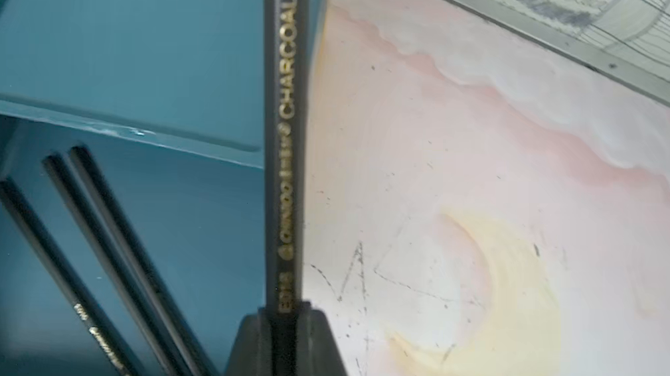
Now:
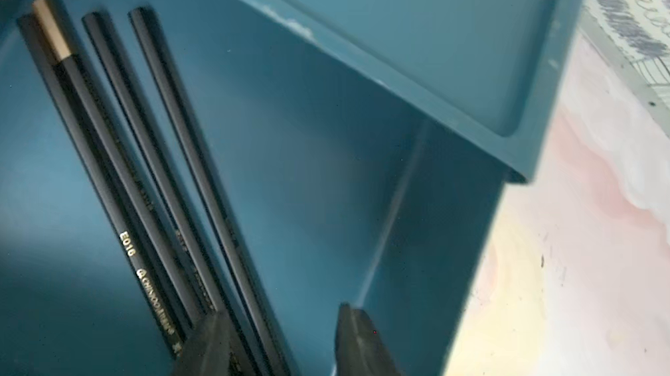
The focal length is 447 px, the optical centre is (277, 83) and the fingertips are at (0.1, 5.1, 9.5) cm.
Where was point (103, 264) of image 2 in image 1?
[77, 337]
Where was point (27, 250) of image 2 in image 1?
[25, 338]
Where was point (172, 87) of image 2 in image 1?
[98, 200]
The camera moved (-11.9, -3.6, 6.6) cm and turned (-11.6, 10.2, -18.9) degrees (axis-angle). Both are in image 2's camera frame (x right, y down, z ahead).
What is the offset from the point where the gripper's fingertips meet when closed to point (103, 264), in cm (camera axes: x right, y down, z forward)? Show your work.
Match in image 1: (77, 337)
Lens distortion: small
Corrected for the turn = (77, 337) rotated by (11.6, -10.2, 18.9) degrees = (-69, 160)
Disparity in x = -69 - 103 = -172 px
Pixels from centre = -69 - 277 = -346 px
Depth = (focal length * move right - pixels from centre * move ahead) / disparity = (447 * (-11.9) - (-346) * 6.6) / (-172) = (-5319.3 - (-2283.6)) / (-172) = -3035.7 / (-172) = 17.6 cm
Right of the camera ~ -6.9 cm
Down from the camera ~ 6.7 cm
Offset = (right, down, depth) - fingertips = (-6.9, 6.7, 17.6) - (0.1, 5.1, 9.5) = (-7.0, 1.6, 8.1) cm
Between the fingers? no
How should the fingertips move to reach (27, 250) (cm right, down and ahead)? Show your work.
Match in image 1: (25, 338)
Lens distortion: small
Corrected for the turn = (25, 338) rotated by (11.6, -10.2, 18.9) degrees = (-129, 146)
Disparity in x = -129 - 27 = -156 px
Pixels from centre = -129 - 277 = -406 px
Depth = (focal length * move right - pixels from centre * move ahead) / disparity = (447 * (-11.9) - (-406) * 6.6) / (-156) = (-5319.3 - (-2679.6)) / (-156) = -2639.7 / (-156) = 16.9 cm
Right of the camera ~ -9.5 cm
Down from the camera ~ 5.9 cm
Offset = (right, down, depth) - fingertips = (-9.5, 5.9, 16.9) - (0.1, 5.1, 9.5) = (-9.6, 0.8, 7.4) cm
Between the fingers? no
